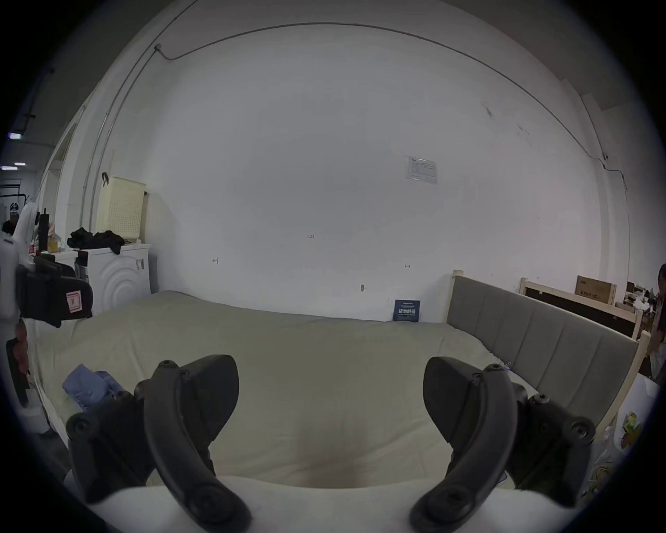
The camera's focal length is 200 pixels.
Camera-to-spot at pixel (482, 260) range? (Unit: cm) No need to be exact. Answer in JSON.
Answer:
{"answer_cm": 115}
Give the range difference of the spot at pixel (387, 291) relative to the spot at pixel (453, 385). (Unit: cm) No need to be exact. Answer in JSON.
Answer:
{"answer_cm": 111}
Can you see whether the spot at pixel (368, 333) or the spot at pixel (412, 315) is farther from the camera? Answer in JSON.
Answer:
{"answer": "spot at pixel (412, 315)"}
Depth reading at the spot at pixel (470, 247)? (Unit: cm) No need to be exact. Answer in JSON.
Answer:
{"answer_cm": 114}
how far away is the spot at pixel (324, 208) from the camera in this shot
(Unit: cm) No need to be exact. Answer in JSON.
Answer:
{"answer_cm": 112}
